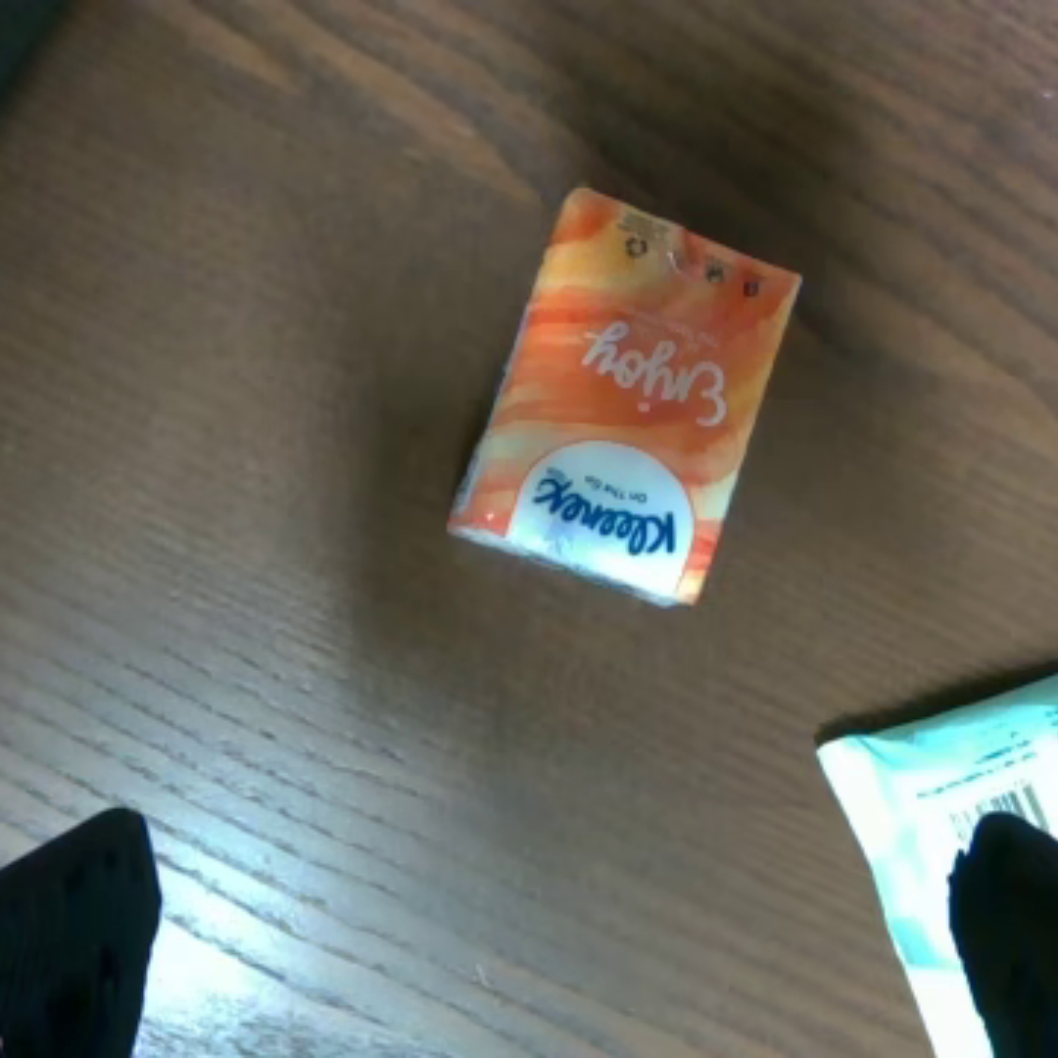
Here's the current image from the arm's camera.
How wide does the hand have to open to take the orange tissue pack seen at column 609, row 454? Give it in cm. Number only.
5.0

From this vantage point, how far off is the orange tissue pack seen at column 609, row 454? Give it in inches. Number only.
7.5

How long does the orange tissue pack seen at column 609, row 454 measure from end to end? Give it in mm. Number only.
74

